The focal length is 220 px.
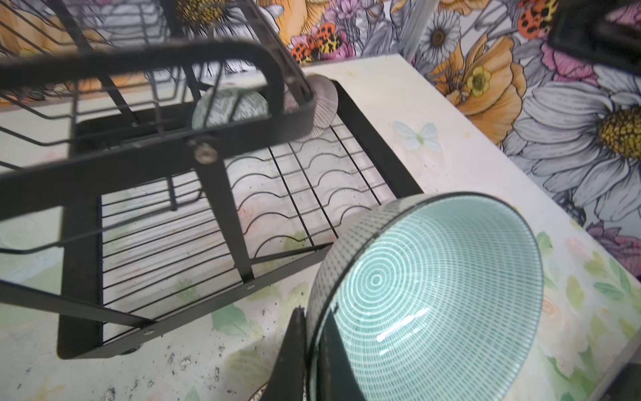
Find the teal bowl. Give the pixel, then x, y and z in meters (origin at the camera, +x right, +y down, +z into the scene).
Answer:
[426,298], at (0.068, 0.058, 0.133)

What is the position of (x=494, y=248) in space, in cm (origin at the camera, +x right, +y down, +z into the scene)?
(9.2, 2.6, 11.3)

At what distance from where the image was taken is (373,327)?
0.13 meters

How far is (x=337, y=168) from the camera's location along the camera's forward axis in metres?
0.39

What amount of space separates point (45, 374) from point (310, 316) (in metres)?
0.33

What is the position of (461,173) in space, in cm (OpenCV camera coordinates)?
(29.7, -3.6, 44.6)

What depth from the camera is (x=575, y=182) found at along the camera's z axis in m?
0.47

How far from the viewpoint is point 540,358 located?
0.29m

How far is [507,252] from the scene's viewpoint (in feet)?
0.36

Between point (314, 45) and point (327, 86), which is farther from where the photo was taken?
point (314, 45)

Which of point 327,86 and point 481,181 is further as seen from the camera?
point 481,181

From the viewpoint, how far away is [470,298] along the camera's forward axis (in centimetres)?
12.4

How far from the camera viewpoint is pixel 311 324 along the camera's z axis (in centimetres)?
7.9

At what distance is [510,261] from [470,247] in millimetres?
17

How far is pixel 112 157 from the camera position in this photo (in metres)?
0.08

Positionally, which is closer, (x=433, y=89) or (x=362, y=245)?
(x=362, y=245)

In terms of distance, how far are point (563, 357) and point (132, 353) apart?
53.1 cm

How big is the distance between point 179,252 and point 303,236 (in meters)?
0.17
